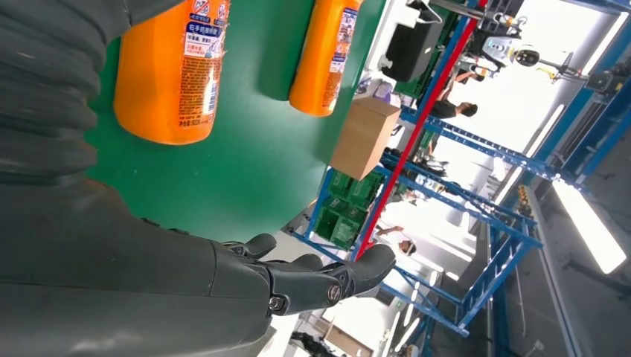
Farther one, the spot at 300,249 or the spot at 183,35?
the spot at 300,249
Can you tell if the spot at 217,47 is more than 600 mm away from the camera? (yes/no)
no
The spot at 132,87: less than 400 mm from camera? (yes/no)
yes
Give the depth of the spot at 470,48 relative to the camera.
about 3855 mm
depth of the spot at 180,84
about 267 mm
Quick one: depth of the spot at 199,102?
about 286 mm
